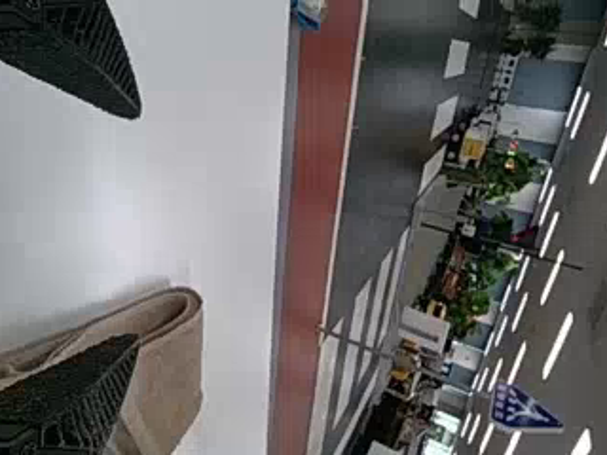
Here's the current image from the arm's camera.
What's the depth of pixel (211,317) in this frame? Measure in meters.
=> 0.582 meters
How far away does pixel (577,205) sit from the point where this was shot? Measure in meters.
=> 8.321 meters
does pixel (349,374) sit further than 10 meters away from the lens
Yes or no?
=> no
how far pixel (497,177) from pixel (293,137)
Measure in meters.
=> 7.620 meters
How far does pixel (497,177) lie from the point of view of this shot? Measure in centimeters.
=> 879.0 centimeters
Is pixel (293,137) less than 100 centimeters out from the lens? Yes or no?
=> no
